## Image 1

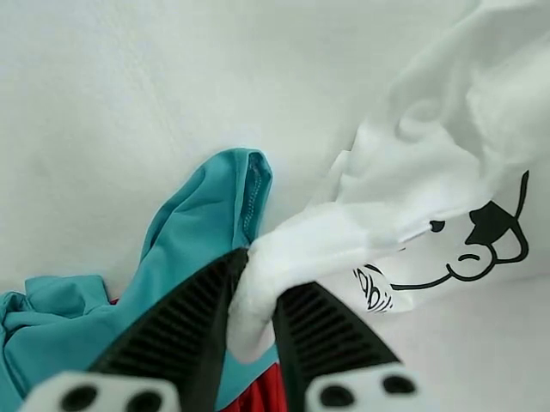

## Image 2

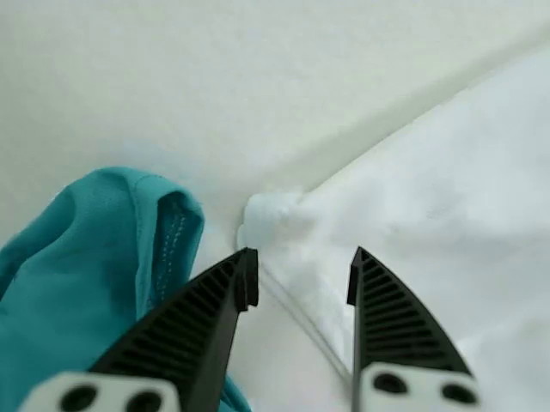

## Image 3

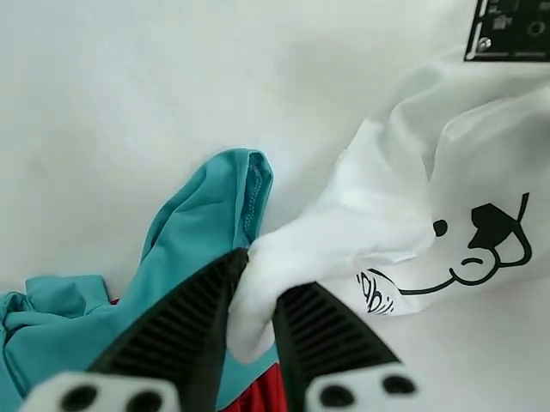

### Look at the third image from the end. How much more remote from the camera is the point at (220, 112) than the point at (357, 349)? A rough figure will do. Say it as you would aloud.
one hundred eighty-three millimetres

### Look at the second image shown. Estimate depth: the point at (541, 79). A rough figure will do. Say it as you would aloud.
one hundred thirty-eight millimetres

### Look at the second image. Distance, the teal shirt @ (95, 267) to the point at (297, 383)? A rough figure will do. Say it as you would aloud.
one hundred ten millimetres

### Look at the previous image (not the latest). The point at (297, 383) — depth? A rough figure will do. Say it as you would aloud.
one hundred ninety-one millimetres

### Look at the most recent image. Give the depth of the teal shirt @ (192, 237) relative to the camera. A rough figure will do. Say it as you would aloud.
two hundred fifty-nine millimetres

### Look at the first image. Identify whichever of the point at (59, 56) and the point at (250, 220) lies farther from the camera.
the point at (59, 56)

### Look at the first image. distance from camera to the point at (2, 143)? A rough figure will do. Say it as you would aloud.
three hundred fourteen millimetres

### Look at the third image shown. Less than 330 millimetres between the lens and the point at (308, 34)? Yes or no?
yes

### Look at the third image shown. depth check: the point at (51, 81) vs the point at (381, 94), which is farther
the point at (51, 81)

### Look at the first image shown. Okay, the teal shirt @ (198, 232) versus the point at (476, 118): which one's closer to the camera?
the point at (476, 118)

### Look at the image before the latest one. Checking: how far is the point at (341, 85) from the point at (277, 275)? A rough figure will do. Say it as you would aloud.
eighty-two millimetres

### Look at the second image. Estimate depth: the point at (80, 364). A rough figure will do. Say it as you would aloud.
one hundred forty-four millimetres

